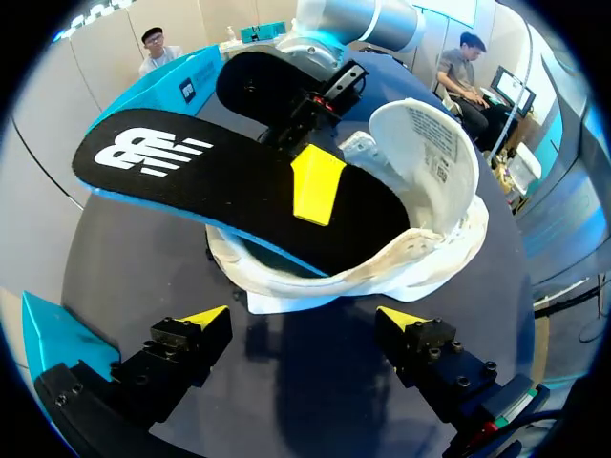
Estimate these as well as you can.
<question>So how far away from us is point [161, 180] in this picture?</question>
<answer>6.9 cm.</answer>
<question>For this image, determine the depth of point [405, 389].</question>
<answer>14.0 cm.</answer>
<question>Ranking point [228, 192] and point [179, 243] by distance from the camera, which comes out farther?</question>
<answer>Point [179, 243].</answer>
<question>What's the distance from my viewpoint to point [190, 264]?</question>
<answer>21.2 cm.</answer>
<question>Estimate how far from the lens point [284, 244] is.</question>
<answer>9.4 cm.</answer>
